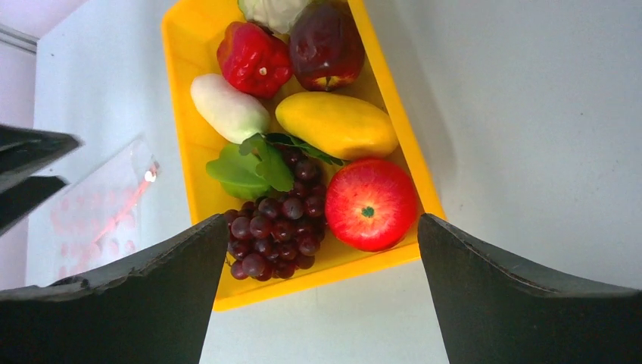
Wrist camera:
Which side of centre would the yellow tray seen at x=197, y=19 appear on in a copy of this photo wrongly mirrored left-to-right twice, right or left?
Left
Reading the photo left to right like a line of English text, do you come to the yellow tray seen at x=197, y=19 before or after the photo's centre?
Before
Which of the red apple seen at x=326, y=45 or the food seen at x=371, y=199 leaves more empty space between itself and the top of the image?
The food
